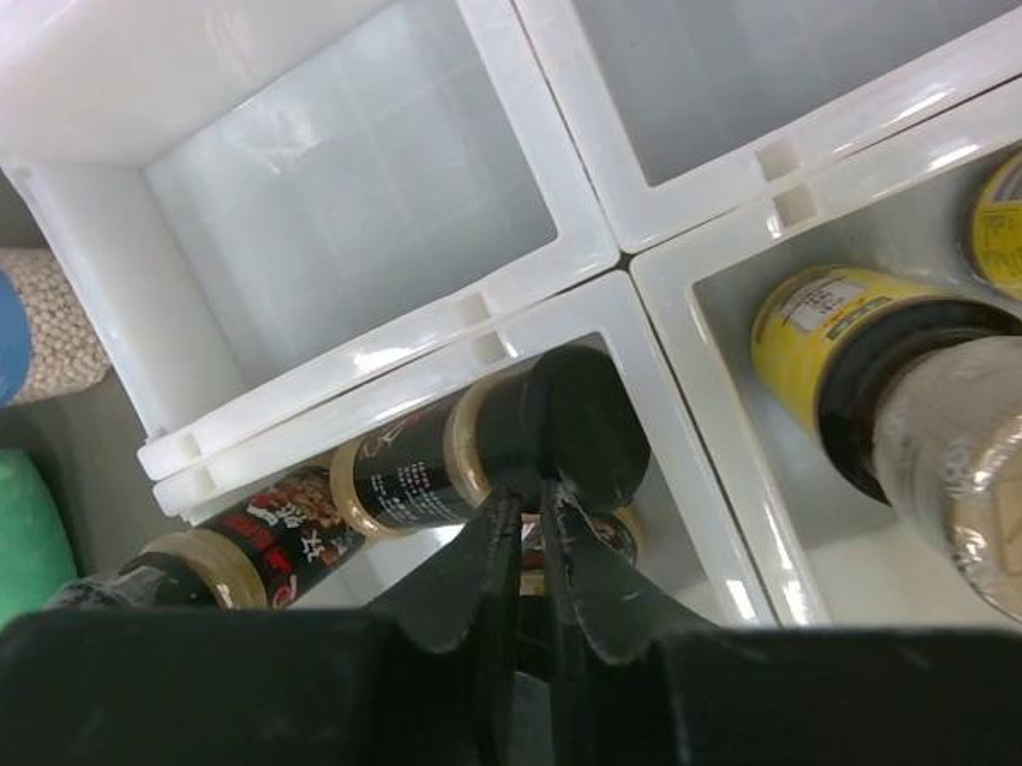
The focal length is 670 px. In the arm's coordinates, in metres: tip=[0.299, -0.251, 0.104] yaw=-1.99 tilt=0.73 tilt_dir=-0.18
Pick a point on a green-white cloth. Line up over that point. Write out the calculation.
Green-white cloth: pixel (19, 549)
Spot straight below the gripper: (533, 493)
Gap right in the image ≈ -0.218 m
Gap up in the image ≈ -0.050 m
Image right, in the arm's axes = (cos(yaw), sin(yaw)) = (cos(-1.99), sin(-1.99)) = (-0.407, -0.913)
Image up, in the arm's axes = (-sin(yaw), cos(yaw)) = (0.913, -0.407)
Move = gap right · image right + gap up · image up = -0.218 · (-0.407, -0.913) + (-0.050) · (0.913, -0.407) = (0.043, 0.219) m
New position = tip + move = (0.299, -0.251) + (0.043, 0.219) = (0.342, -0.032) m
Distance to move = √(0.043² + 0.219²) = 0.223 m
Lined up before the move (within 0.02 m)? 0.223 ≥ 0.02, so no
